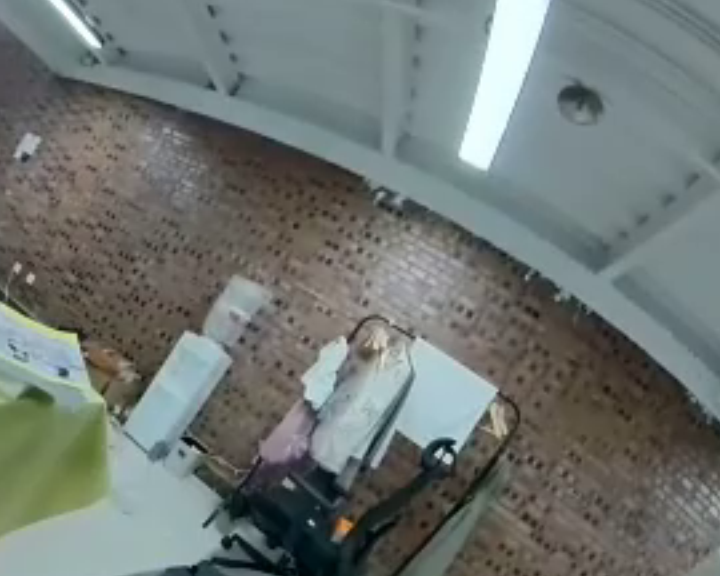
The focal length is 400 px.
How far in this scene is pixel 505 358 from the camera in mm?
2903

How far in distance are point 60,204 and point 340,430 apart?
3.294m

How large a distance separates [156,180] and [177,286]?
1.066 metres

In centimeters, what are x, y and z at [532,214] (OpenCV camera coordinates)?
(128.5, -55.4, 324.1)

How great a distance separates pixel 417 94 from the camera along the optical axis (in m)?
2.920

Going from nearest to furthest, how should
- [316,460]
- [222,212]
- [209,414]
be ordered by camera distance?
[316,460] → [209,414] → [222,212]

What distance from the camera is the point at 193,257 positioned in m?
3.001

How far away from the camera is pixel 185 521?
1773mm

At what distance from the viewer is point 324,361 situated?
2399mm

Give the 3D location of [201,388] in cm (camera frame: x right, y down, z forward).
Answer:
(-97.9, 62.8, 238.9)

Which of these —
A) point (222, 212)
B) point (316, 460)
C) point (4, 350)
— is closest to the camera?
point (4, 350)

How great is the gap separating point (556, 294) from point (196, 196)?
2806mm

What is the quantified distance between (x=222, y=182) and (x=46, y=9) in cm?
281.9

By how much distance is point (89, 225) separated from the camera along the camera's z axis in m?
3.083

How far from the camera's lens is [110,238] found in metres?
3.040

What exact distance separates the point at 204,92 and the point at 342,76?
1.381 meters

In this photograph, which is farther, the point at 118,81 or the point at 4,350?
the point at 118,81

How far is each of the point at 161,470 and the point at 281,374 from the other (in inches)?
41.55

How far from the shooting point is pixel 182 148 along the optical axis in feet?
10.993

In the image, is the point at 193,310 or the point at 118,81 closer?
the point at 193,310

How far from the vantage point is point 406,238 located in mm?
3114

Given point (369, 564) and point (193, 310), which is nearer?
point (369, 564)

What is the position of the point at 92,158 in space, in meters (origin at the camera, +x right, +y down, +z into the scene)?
(-2.419, -1.390, 3.319)
